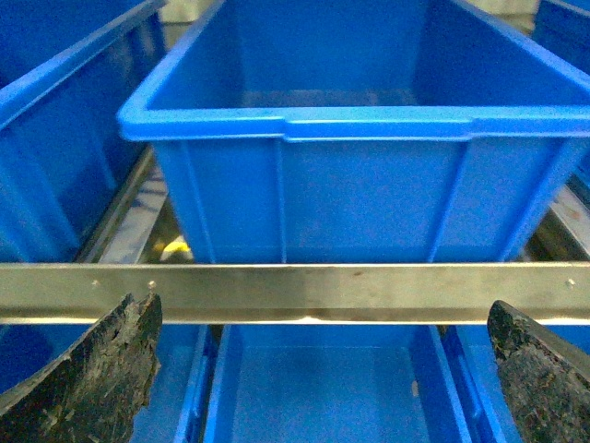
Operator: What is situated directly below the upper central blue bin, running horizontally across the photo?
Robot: A shiny metal rail is directly below the upper central blue bin.
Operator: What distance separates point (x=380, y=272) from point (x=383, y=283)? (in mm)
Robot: It comes to 13mm.
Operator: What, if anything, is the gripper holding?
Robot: Nothing
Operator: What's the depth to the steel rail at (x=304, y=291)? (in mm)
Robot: About 318mm.
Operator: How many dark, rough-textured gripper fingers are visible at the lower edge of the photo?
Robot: Two
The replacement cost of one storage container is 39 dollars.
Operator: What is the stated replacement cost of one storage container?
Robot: 39 dollars
